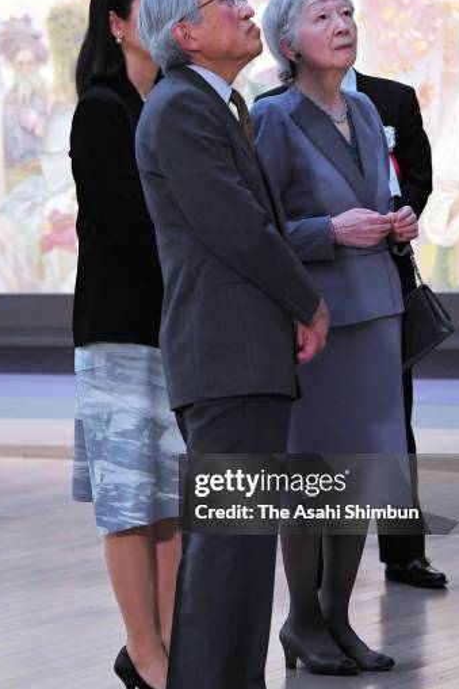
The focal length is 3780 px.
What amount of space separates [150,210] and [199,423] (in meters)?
0.55

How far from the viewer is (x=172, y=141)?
8.62 meters

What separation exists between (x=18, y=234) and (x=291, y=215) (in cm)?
1815

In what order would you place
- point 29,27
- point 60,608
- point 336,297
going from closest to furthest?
point 336,297 < point 60,608 < point 29,27

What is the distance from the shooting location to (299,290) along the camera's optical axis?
28.4ft

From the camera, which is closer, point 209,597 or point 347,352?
point 209,597

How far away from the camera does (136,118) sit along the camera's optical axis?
979 centimetres

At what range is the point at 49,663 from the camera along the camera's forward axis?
36.5 ft

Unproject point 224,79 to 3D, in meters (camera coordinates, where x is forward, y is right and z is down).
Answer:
(8.98, -0.01, -0.63)

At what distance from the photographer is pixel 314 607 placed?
35.4 ft

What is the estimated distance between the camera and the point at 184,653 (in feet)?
28.7

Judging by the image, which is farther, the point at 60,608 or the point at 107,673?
the point at 60,608

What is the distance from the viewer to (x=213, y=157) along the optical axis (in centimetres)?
855

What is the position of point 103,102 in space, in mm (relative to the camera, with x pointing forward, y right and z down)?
(9698, -323, -622)

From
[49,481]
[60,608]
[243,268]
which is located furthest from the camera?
[49,481]

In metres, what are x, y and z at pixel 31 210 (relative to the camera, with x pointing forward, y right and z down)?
(28.71, -1.50, -1.02)

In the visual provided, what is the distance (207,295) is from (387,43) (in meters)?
17.7

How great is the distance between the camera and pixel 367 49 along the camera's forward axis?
26.3 m

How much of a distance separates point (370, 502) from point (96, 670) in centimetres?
103

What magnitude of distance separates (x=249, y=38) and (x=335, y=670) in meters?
2.35

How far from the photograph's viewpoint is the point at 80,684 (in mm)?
10538

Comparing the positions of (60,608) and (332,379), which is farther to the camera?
(60,608)

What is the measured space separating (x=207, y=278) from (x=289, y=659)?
8.11ft
